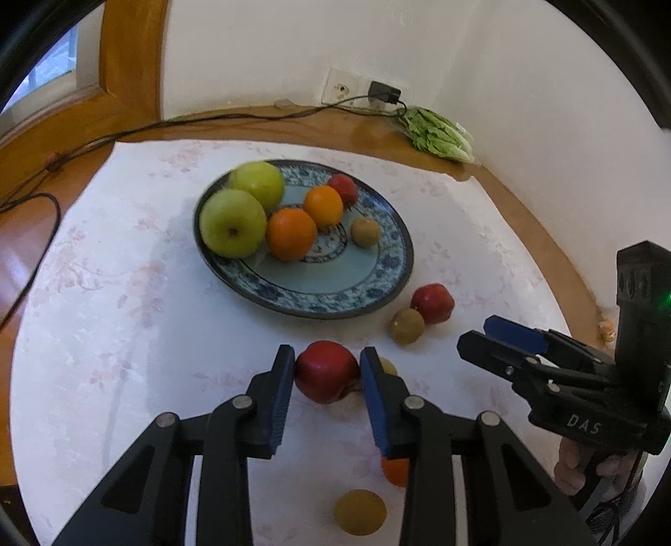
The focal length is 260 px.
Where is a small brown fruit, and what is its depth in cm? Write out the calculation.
Position in the image: (406, 326)
Endpoints: (393, 339), (419, 313)
Size in pixels = √((419 − 393)² + (339 − 313)²) = 37 px
Actual size ≈ 2.4 cm
Distance = focal length × actual size / size in pixels = 260 × 2.4 / 37 = 16.9 cm
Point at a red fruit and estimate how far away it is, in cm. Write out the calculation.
Position in the image: (327, 368)
Endpoints: (300, 354), (349, 388)
Size in pixels = √((349 − 300)² + (388 − 354)²) = 60 px
Actual size ≈ 2.8 cm
Distance = focal length × actual size / size in pixels = 260 × 2.8 / 60 = 12.1 cm
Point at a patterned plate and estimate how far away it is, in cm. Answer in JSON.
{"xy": [341, 279], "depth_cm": 18.4}
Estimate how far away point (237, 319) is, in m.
0.150
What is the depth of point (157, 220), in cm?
17.4
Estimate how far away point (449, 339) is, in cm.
18.7
